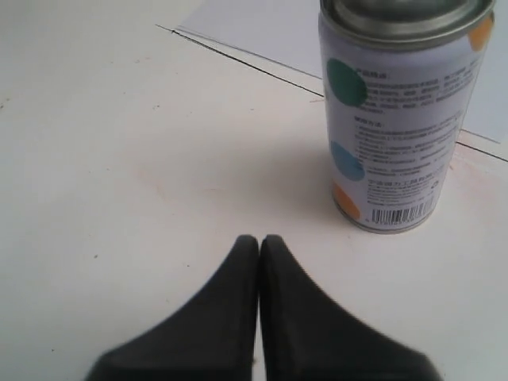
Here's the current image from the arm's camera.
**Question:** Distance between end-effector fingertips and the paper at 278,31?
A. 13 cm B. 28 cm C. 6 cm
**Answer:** B

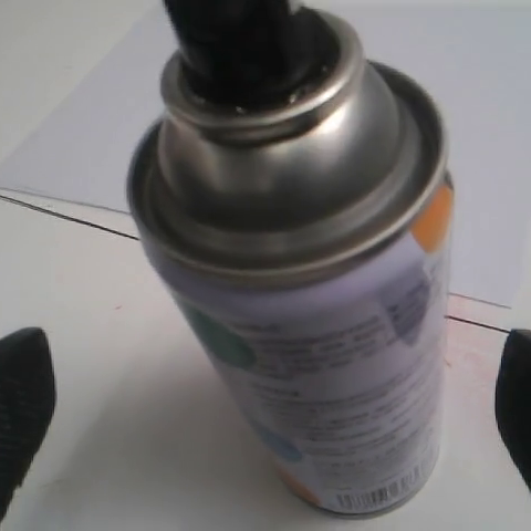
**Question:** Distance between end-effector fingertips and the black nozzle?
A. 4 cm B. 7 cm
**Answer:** B

